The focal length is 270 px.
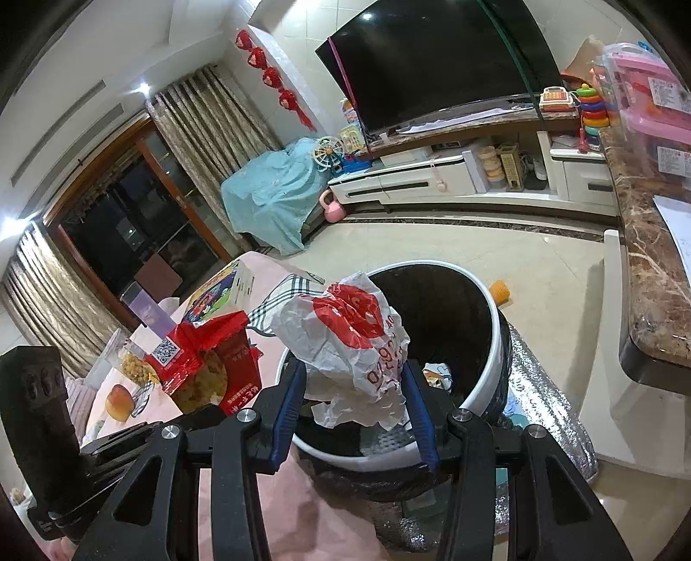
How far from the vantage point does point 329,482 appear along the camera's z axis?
0.154 metres

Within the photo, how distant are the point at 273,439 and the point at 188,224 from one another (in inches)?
154.40

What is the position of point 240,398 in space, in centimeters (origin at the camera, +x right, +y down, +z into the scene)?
(-7.5, 6.9, 16.1)

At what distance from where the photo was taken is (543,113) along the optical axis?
58.7cm

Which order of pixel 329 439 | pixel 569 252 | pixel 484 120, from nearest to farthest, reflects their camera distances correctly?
pixel 329 439 → pixel 569 252 → pixel 484 120

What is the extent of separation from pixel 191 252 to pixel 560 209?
4.031 metres

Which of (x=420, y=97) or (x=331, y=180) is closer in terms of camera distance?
(x=420, y=97)

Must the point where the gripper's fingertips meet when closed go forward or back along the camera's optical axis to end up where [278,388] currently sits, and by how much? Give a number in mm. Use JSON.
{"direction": "back", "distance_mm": 37}

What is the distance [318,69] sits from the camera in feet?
4.627

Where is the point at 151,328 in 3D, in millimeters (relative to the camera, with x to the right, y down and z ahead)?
(-513, 82, 539)

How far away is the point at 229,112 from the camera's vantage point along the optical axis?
207.2 centimetres

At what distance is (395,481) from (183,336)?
0.525 feet

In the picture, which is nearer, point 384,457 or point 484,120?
point 384,457

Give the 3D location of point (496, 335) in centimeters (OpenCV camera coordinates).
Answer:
(9.2, 2.5, 15.0)

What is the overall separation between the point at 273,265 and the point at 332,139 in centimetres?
153.8

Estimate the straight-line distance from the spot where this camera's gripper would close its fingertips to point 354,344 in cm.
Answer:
3.7

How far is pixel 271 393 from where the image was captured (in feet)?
0.297

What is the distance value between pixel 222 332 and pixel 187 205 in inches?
110.64

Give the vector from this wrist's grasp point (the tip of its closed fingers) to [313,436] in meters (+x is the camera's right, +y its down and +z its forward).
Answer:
(-0.031, 0.074, 0.060)

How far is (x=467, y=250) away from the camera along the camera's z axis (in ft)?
3.362

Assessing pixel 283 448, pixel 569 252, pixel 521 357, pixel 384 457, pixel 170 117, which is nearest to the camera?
pixel 283 448

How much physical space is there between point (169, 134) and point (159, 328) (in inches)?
95.57

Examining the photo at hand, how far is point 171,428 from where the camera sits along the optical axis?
0.063 metres

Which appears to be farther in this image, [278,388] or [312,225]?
[312,225]

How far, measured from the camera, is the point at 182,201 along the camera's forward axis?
220.8cm

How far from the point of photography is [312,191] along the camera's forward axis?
1.832 m

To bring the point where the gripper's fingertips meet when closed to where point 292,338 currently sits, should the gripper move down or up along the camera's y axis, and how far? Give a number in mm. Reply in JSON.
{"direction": "up", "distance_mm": 21}
